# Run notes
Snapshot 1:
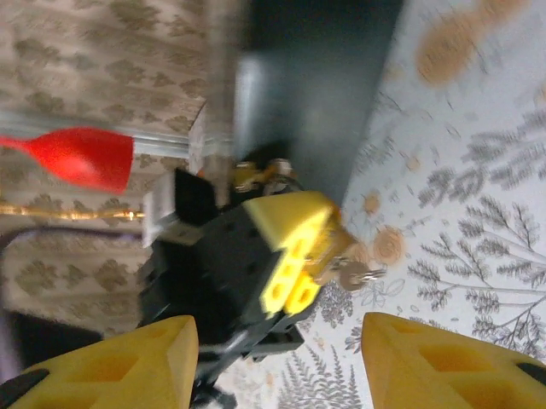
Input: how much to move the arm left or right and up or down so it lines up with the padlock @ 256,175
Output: Left by 1.2 centimeters; up by 0.1 centimeters
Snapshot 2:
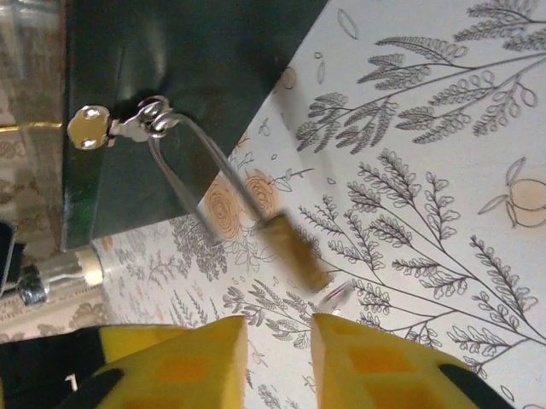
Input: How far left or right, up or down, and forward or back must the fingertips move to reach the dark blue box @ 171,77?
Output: Left by 3.8 centimeters; up by 6.3 centimeters; forward by 5.7 centimeters
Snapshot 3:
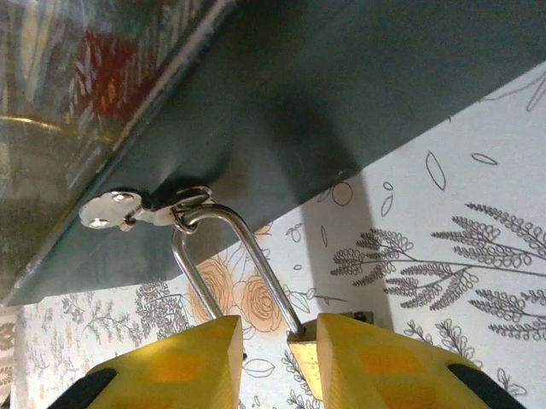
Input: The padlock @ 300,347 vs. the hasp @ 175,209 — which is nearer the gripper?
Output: The padlock
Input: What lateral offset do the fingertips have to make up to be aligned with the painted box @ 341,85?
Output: Right by 1.3 centimeters
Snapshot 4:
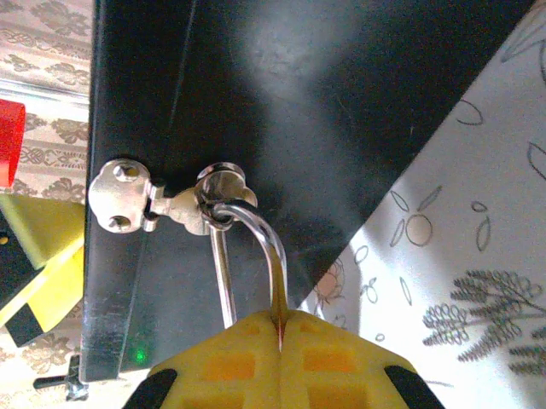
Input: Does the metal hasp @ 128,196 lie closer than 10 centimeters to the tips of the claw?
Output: Yes
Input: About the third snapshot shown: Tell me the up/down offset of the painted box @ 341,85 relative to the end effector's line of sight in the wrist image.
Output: Up by 6.5 centimeters
